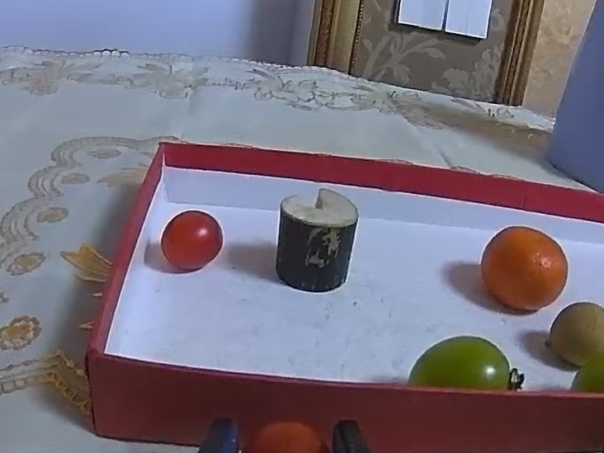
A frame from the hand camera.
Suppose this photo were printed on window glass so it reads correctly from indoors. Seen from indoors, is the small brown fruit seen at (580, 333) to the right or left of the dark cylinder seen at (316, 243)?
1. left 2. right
2.
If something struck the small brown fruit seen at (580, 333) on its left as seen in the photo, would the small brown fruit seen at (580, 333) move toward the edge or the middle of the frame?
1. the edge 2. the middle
1.
